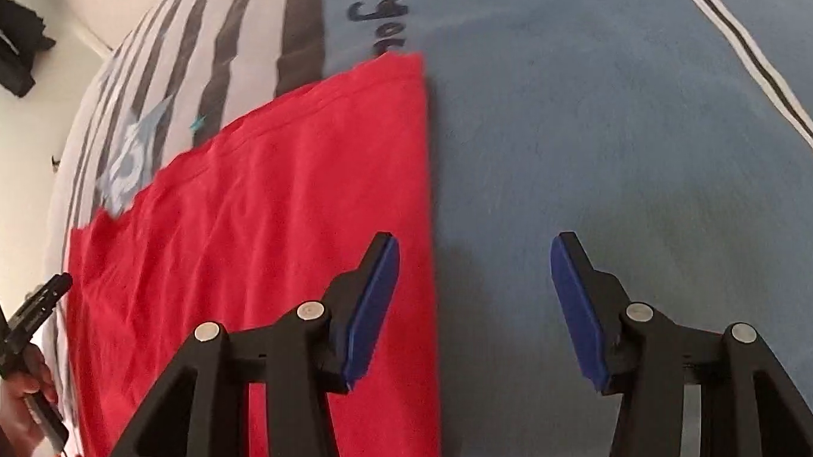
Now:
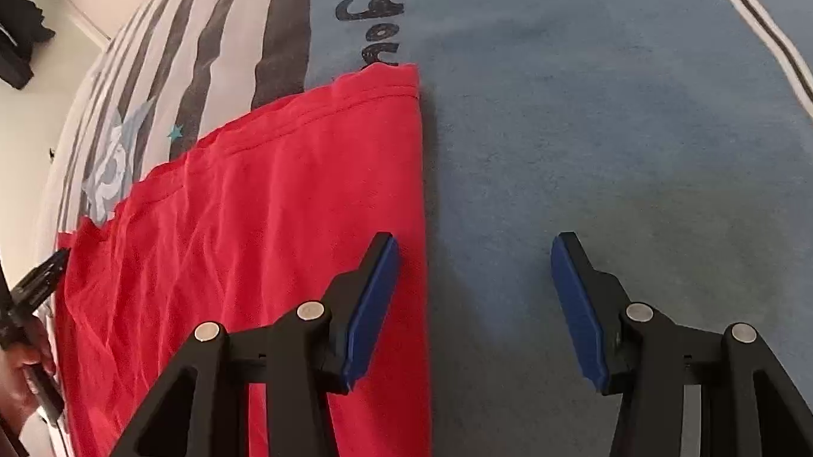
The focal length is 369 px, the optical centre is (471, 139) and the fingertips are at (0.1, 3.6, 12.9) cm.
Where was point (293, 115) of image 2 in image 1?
[316, 98]
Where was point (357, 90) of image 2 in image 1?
[372, 75]
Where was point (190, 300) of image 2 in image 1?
[218, 271]
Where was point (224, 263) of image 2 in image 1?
[253, 231]
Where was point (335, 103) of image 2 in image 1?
[353, 86]
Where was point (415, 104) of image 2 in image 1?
[422, 87]
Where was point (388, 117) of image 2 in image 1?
[399, 98]
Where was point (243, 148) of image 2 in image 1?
[271, 128]
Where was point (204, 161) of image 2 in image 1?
[230, 143]
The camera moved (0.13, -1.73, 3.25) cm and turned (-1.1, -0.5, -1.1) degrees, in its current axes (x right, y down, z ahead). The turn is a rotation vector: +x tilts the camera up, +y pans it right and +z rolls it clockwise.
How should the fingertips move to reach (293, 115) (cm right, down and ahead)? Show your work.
Same point in image 1: (316, 98)
Lens distortion: too large to triangulate
Depth by eye ≈ 17.1 cm
Right of the camera ≈ -9.0 cm
Down from the camera ≈ -1.2 cm
Offset = (right, down, depth) - fingertips = (-9.0, -1.2, 17.1) - (0.1, 3.6, 12.9) = (-9.1, -4.8, 4.2) cm
Is that point where the fingertips would close? no
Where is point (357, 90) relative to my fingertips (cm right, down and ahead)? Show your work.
Same point in image 1: (372, 75)
Lens distortion: small
Corrected for the turn = (372, 75) rotated by (1.1, 0.5, 1.1) degrees = (376, 66)
Parallax in y = 66 - 90 = -24 px
Pixels from centre = 66 - 139 = -73 px
Depth = (focal length · move down - pixels from centre · move ahead) / parallax = (369 · (-1.73) - (-73) · 3.25) / (-24) = (-638.37 - (-237.25)) / (-24) = -401.12 / (-24) = 16.7 cm
Right of the camera ≈ -5.3 cm
Down from the camera ≈ -2.3 cm
Offset = (right, down, depth) - fingertips = (-5.3, -2.3, 16.7) - (0.1, 3.6, 12.9) = (-5.4, -5.9, 3.8) cm
Is that point where the fingertips would close? no
